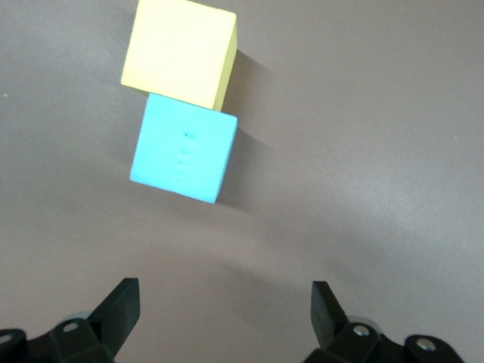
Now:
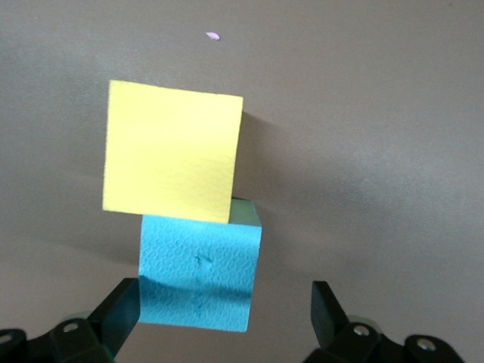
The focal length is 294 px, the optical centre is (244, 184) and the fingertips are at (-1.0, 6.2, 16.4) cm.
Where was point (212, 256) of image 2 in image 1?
[196, 135]
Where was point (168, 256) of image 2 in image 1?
[163, 130]
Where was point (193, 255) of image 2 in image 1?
[182, 131]
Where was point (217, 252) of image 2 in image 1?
[201, 132]
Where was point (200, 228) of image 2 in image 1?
[190, 110]
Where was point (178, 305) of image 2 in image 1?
[164, 171]
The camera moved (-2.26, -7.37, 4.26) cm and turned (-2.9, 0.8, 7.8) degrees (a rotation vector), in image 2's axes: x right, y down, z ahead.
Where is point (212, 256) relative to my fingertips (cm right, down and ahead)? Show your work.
Match in image 1: (196, 135)
Lens distortion: small
With the camera's turn undone = (196, 135) rotated by (2.9, -0.8, -7.8) degrees = (184, 127)
Shift in y = 127 - 256 = -129 px
Pixels from centre = 127 - 184 = -57 px
Depth = (focal length × move down - pixels from centre × move ahead) / shift = (294 × (-7.37) - (-57) × 4.26) / (-129) = (-2166.78 - (-242.82)) / (-129) = -1923.96 / (-129) = 14.9 cm
Right of the camera = (x - centre x) × depth / focal length = (212 - 244) × 14.9 / 294 = -1.6 cm
Down from the camera = (y - centre y) × depth / focal length = (256 - 184) × 14.9 / 294 = 3.6 cm
From the fingertips = (right, down, depth) - fingertips = (-1.6, 3.6, 14.9) - (-1.0, 6.2, 16.4) = (-0.6, -2.6, -1.5) cm
Between the fingers? no
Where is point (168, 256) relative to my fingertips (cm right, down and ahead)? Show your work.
Match in image 1: (163, 130)
Lens distortion: small
With the camera's turn undone = (163, 130) rotated by (2.9, -0.8, -7.8) degrees = (150, 126)
Shift in y = 126 - 256 = -130 px
Pixels from centre = 126 - 184 = -58 px
Depth = (focal length × move down - pixels from centre × move ahead) / shift = (294 × (-7.37) - (-58) × 4.26) / (-130) = (-2166.78 - (-247.08)) / (-130) = -1919.7 / (-130) = 14.8 cm
Right of the camera = (x - centre x) × depth / focal length = (168 - 244) × 14.8 / 294 = -3.8 cm
Down from the camera = (y - centre y) × depth / focal length = (256 - 184) × 14.8 / 294 = 3.6 cm
From the fingertips = (right, down, depth) - fingertips = (-3.8, 3.6, 14.8) - (-1.0, 6.2, 16.4) = (-2.8, -2.6, -1.6) cm
Between the fingers? no
